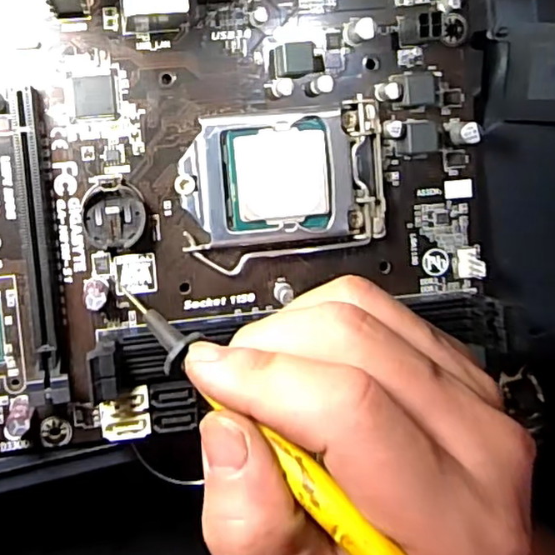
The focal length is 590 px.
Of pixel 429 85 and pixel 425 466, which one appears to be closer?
pixel 425 466

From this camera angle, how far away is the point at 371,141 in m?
0.217

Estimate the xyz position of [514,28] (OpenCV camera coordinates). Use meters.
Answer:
(0.088, -0.094, 0.223)

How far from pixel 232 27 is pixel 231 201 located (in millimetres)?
62

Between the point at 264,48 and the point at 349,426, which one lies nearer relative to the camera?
the point at 349,426

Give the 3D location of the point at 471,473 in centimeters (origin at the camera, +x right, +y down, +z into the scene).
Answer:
(4.4, 4.4, 15.9)

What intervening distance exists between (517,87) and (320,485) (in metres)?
0.161

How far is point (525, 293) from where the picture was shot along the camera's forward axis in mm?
253

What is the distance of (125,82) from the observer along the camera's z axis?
0.190m

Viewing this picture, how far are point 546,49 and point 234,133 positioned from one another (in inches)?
4.73

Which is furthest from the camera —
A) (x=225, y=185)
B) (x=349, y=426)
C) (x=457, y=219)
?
(x=457, y=219)

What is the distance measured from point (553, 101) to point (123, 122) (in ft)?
0.520

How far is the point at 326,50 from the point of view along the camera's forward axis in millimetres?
207

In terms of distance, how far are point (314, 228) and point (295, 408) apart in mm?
80

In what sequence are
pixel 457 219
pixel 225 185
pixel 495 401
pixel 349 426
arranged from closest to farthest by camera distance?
pixel 349 426 → pixel 495 401 → pixel 225 185 → pixel 457 219

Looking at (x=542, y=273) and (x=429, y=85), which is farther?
(x=542, y=273)

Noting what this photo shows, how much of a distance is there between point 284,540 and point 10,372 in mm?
107

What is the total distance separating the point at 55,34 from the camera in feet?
0.588

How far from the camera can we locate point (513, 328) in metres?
0.224

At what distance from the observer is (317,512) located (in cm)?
15.8

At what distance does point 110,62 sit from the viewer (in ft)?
0.611

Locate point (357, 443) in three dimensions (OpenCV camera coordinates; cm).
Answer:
(1.7, 3.6, 14.6)

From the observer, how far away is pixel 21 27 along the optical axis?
0.175 metres
